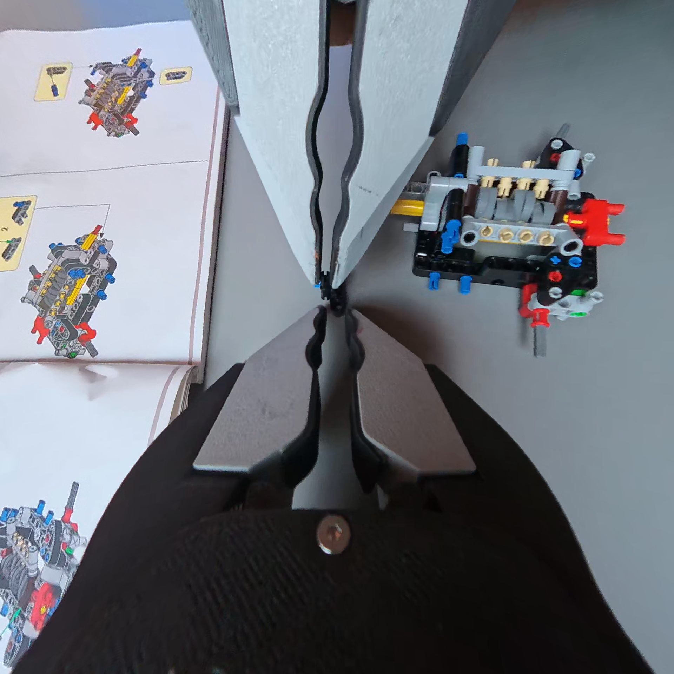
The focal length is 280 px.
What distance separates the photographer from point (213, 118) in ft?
0.617

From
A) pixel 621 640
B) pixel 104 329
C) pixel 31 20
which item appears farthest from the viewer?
pixel 31 20

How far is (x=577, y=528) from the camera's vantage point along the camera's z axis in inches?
4.86

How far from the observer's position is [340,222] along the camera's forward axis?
105 millimetres

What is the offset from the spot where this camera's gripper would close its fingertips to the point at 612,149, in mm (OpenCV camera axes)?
(163, -96, 15)

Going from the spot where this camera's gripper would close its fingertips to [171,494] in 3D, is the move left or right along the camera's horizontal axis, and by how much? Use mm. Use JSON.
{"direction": "left", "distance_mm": 34}

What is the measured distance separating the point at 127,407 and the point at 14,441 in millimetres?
62

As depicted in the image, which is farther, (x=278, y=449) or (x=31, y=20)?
(x=31, y=20)

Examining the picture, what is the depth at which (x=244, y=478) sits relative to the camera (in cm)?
6.3

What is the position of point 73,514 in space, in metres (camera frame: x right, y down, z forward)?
(-0.118, 0.080, 0.127)

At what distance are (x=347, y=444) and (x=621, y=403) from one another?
0.132 m

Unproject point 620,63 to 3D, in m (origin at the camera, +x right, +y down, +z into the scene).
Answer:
(0.182, -0.176, 0.181)

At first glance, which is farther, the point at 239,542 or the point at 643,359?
the point at 643,359

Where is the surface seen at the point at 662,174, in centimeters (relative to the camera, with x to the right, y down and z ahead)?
(18.5, -9.2, 16.1)

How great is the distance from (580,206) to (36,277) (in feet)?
0.967

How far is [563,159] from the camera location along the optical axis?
127 mm

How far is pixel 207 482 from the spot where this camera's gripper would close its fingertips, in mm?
106

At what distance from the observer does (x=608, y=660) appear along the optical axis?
0.130 feet

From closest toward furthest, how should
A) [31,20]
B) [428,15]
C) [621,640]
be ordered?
[621,640] < [428,15] < [31,20]

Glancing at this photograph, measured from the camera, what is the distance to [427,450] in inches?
2.68

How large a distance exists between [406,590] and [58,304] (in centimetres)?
21.3

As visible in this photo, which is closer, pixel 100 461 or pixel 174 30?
pixel 100 461

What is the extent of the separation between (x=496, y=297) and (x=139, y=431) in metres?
0.186

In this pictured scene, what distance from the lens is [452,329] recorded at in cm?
14.8

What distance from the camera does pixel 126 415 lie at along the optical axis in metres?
0.130

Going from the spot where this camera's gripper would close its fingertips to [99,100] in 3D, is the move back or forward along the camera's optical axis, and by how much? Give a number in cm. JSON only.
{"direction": "forward", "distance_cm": 4.7}

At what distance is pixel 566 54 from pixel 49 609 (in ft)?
1.356
